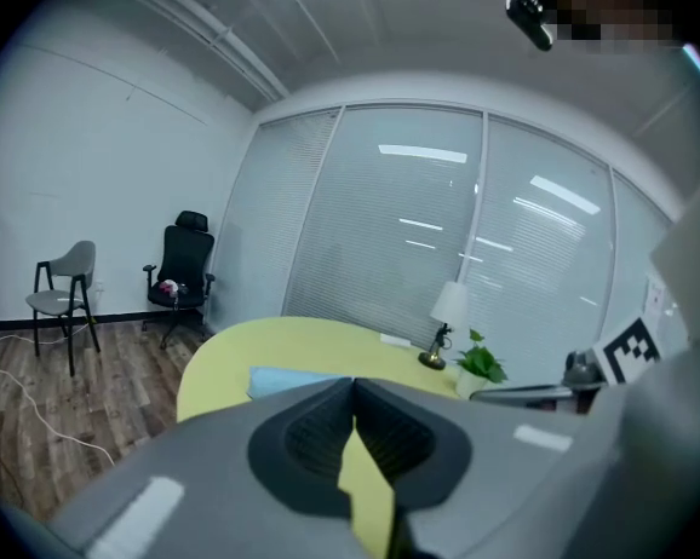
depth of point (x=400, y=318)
Approximately 1.02 m.
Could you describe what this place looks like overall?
It looks like an office-style room with a rounded yellow-green table, on which there are a small lamp, a potted plant and a light blue item. Behind it is a wall of glass panels with blinds, and two chairs stand on a wood-look floor to the left. A gray gripper with dark fingers fills the foreground.
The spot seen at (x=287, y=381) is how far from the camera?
0.33 m from the camera.
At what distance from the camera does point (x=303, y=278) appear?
Point (x=303, y=278) sits about 1.26 m away.
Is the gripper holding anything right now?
No, nothing visible
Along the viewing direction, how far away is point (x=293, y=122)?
Maybe 1.43 m.
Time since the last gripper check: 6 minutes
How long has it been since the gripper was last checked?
It has been 6 minutes since the last gripper check.
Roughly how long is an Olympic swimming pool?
50 meters
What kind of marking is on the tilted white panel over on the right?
A black and white square-patterned marker
